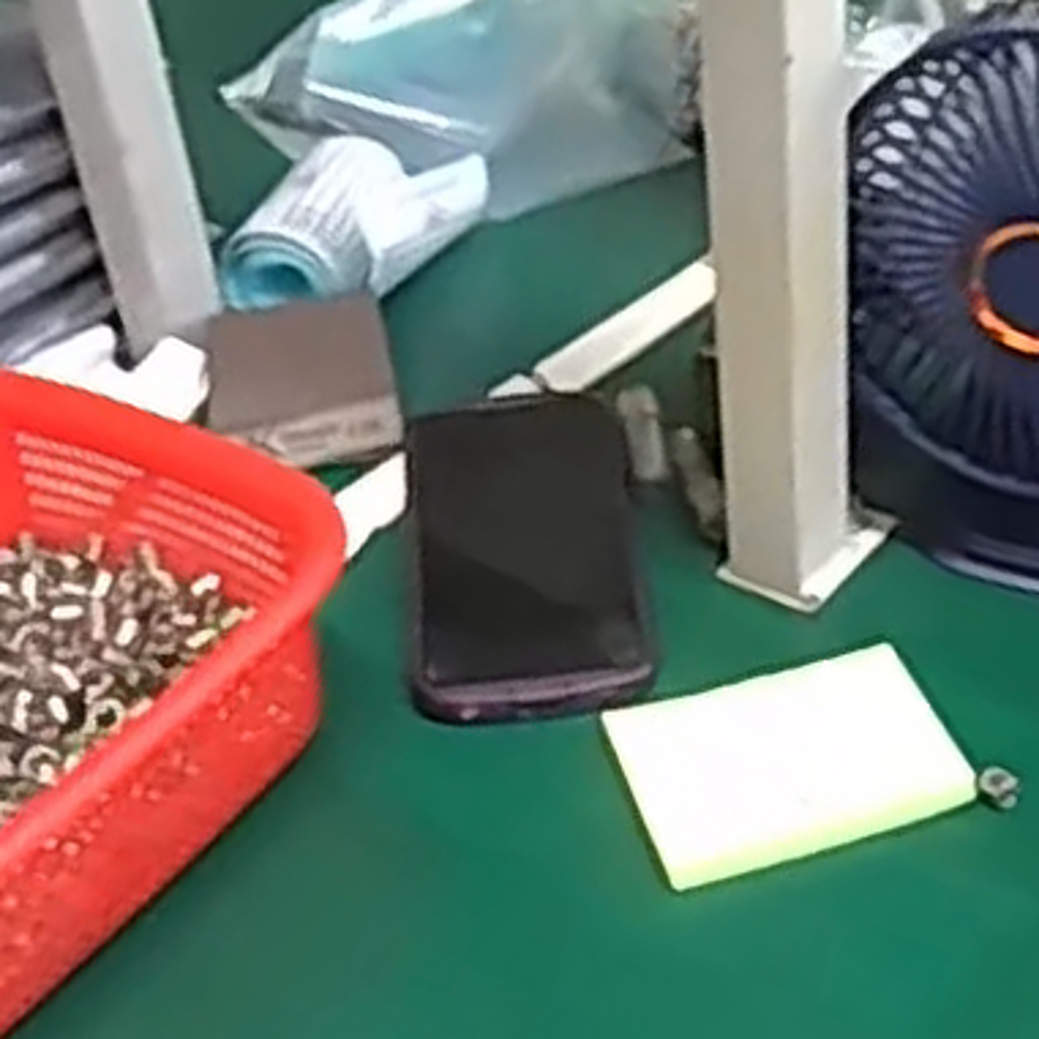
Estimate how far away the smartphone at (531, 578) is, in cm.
61.6
